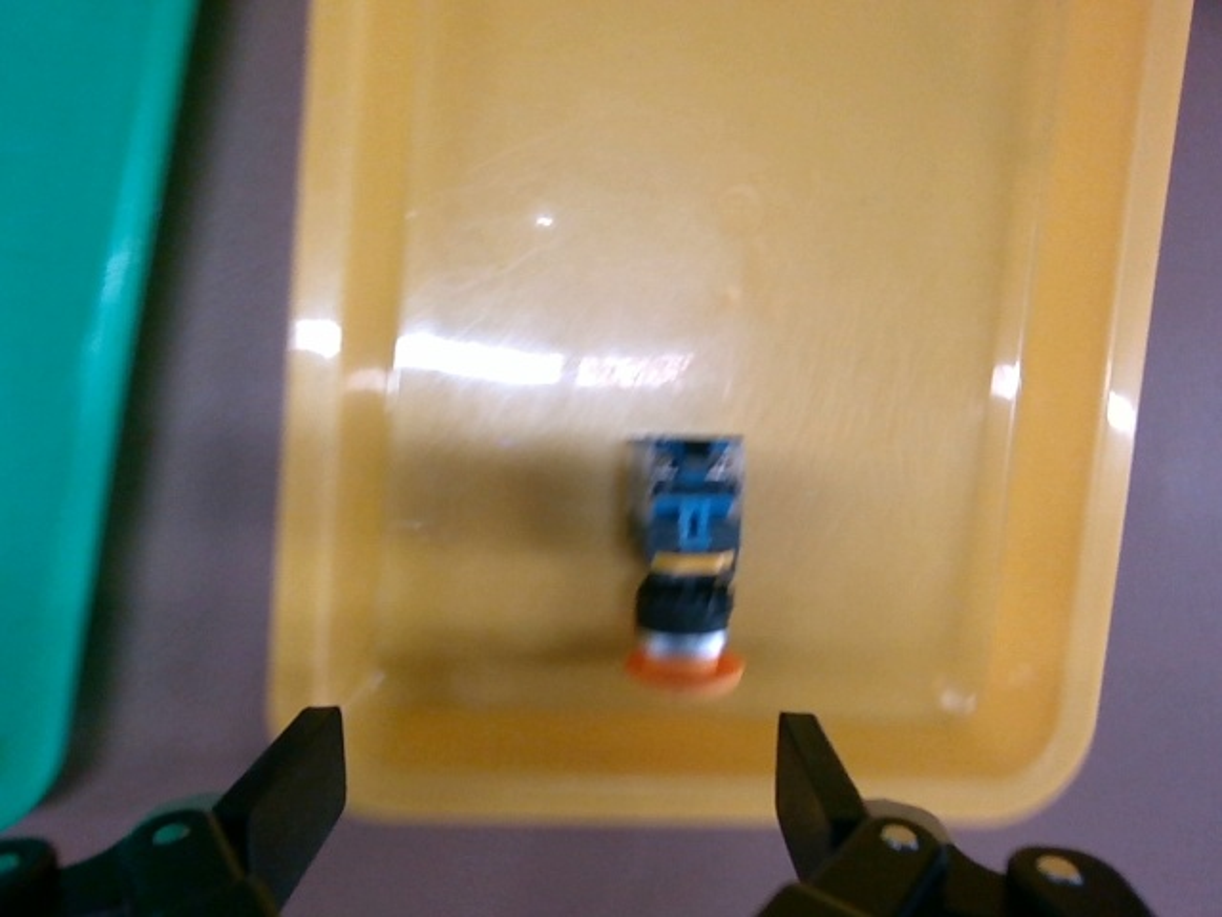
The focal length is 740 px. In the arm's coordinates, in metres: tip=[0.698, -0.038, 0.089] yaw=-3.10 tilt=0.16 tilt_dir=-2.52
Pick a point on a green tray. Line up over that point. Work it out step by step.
Green tray: at (90, 71)
Spot straight below the gripper: (548, 633)
Offset right in the image ≈ -0.133 m
Offset up in the image ≈ 0.177 m
Image right, in the arm's axes = (cos(yaw), sin(yaw)) = (cos(-3.10), sin(-3.10)) = (-0.999, -0.042)
Image up, in the arm's axes = (-sin(yaw), cos(yaw)) = (0.042, -0.999)
Move = offset right × image right + offset up × image up = -0.133 × (-0.999, -0.042) + 0.177 × (0.042, -0.999) = (0.140, -0.171) m
Target = tip + move = (0.698, -0.038) + (0.140, -0.171) = (0.838, -0.209) m
Distance to move = √(0.140² + (-0.171)²) = 0.221 m
Lined up to begin with (within 0.02 m)? 0.221 ≥ 0.02, so no
